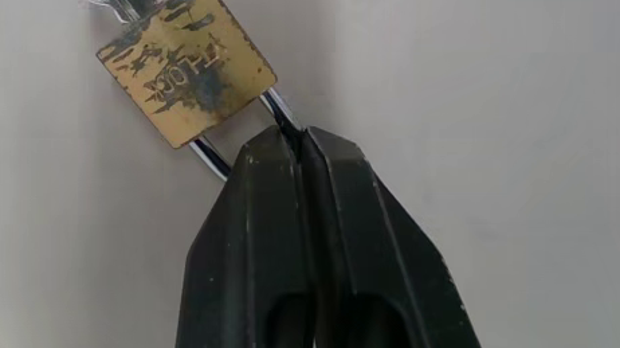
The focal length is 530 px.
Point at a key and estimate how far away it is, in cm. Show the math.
Location: (185, 62)
Edge pixels: (119, 84), (226, 6)
Size in the image = √((226 - 119)² + (84 - 6)²) = 132 px
Actual size ≈ 2.4 cm
Depth = focal length × actual size / size in the image = 530 × 2.4 / 132 = 9.6 cm
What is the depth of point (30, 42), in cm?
10.2
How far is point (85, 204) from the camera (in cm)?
10.2
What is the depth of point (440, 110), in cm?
10.9
